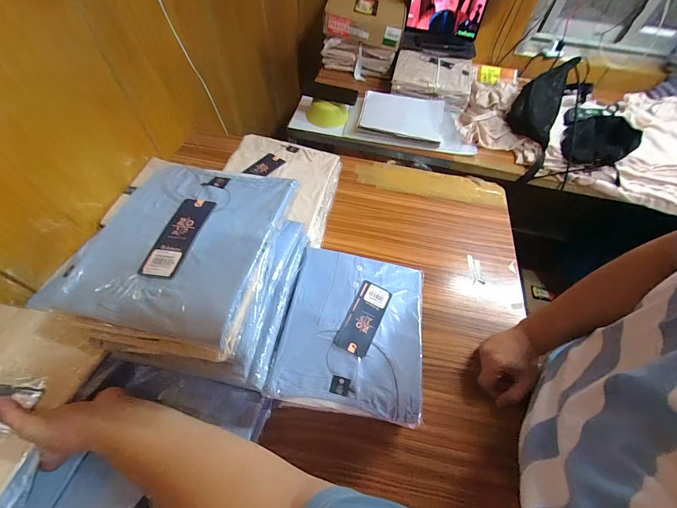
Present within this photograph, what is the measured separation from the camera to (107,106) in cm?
60.1

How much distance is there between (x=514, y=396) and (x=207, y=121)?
99.1cm

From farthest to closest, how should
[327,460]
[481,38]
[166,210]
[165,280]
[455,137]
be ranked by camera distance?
1. [481,38]
2. [455,137]
3. [327,460]
4. [166,210]
5. [165,280]

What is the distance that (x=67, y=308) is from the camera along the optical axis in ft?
1.041

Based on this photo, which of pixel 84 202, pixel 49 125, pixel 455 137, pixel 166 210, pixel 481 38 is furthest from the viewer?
pixel 481 38

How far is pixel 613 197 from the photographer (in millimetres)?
846

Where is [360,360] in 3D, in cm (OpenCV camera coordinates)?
(3.2, 15.4, 42.0)

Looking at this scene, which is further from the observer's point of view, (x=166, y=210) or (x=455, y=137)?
(x=455, y=137)

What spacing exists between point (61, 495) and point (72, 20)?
72.4cm

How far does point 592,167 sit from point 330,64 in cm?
91.2

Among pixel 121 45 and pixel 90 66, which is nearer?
pixel 90 66

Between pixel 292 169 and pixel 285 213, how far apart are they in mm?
209

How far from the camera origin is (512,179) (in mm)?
865

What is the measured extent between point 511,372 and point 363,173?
1.857 ft

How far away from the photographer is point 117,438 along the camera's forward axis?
31.0 cm

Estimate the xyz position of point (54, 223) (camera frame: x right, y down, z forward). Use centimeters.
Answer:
(-51.9, -5.6, 53.3)

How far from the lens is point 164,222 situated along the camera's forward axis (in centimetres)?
36.2

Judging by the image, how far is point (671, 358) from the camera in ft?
0.631

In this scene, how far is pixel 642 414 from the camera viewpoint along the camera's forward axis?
0.596 feet

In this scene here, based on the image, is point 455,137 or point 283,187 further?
point 455,137

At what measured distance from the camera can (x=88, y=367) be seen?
1.273ft

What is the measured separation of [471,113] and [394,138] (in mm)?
304

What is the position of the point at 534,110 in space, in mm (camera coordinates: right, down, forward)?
(583, -428, 868)
